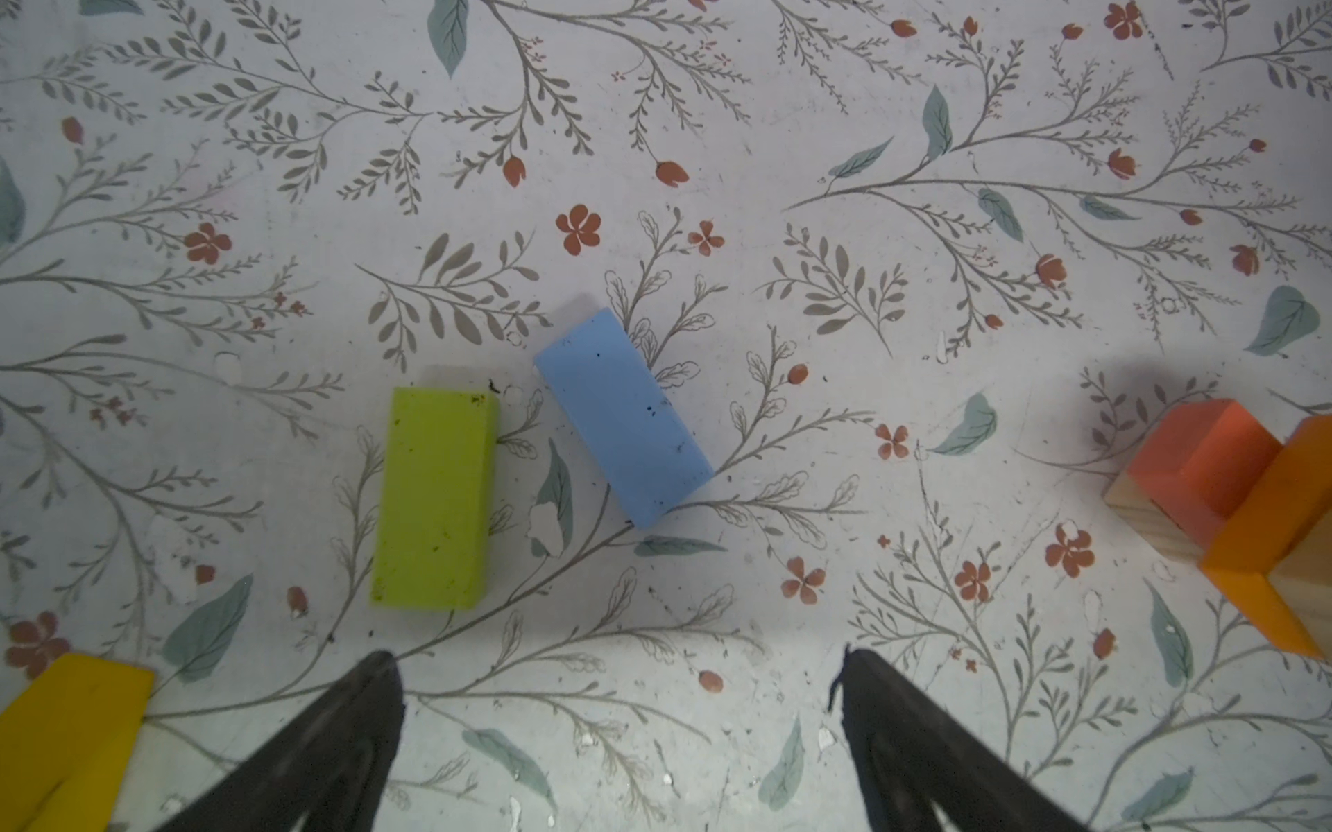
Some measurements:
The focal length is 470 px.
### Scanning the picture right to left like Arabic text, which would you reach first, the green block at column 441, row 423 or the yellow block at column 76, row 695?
the green block

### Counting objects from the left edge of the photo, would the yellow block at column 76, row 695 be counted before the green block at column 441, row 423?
yes

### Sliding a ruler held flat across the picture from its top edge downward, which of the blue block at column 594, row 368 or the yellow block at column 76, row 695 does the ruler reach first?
the blue block

